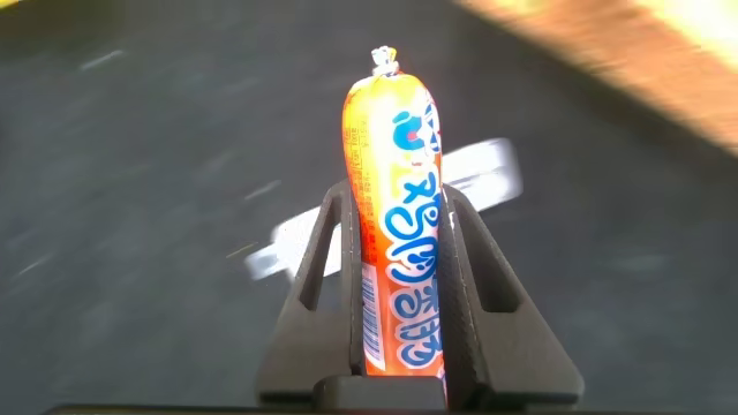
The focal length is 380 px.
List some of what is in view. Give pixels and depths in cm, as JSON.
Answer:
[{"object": "orange wrapped sausage", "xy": [396, 231], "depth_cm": 10.6}]

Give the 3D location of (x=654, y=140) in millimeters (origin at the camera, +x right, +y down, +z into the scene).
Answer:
(179, -44, 230)

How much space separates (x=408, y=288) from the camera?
0.365 feet

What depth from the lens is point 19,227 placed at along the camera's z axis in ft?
0.635

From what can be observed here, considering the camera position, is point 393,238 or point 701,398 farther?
point 701,398

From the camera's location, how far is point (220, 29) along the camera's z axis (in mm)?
191

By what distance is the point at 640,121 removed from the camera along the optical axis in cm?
22.7

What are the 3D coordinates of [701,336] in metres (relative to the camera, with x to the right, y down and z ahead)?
(0.232, 0.086, 0.257)

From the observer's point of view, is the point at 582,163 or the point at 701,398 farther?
the point at 701,398

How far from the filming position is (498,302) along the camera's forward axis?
0.086m

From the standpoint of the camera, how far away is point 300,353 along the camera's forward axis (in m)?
0.070

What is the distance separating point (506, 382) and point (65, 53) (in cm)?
23.7

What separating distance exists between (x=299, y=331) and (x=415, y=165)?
2.08 inches

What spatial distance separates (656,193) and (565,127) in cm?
7.8

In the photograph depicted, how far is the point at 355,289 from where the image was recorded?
87mm

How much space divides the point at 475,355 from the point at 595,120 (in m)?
0.209

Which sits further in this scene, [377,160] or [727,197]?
[727,197]

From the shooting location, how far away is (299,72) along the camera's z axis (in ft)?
0.654
